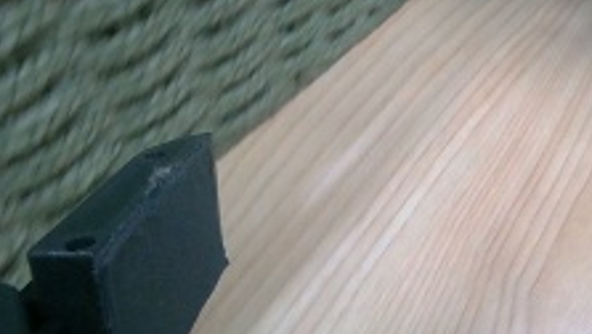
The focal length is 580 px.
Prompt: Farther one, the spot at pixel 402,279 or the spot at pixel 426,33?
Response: the spot at pixel 426,33

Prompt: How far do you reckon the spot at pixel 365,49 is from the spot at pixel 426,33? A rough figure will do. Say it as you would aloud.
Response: one inch

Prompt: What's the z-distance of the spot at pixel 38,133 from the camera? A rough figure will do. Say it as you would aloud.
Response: five inches

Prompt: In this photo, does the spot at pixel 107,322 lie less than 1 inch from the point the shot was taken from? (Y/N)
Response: N

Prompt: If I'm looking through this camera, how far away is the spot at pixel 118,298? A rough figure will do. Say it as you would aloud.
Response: three inches

